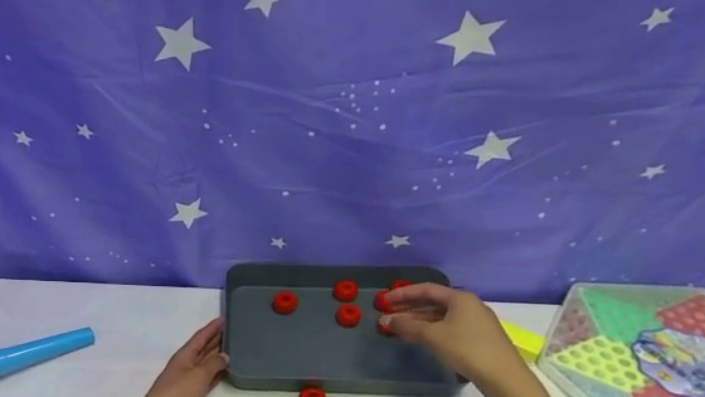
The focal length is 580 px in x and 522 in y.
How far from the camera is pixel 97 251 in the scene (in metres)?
0.689

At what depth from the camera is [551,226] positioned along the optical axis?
723 millimetres

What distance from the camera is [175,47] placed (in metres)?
0.511

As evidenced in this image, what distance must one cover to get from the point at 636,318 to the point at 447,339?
0.340 m

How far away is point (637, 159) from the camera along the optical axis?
0.648 metres

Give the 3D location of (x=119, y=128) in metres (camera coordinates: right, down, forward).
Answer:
(-0.228, -0.082, 0.561)

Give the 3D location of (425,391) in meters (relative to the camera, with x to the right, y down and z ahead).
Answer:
(0.081, 0.231, 0.642)

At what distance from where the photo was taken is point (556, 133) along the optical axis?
2.057 feet

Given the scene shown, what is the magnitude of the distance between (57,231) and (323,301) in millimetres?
351

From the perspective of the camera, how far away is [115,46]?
50.3cm

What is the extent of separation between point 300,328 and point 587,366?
30.8 centimetres

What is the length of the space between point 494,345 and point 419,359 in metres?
0.170

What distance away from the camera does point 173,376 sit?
525 mm

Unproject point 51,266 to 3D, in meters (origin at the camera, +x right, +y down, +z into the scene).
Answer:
(-0.397, 0.093, 0.706)

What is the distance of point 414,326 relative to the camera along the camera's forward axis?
556mm

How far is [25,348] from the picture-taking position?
0.558 m

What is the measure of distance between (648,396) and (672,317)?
0.466 ft
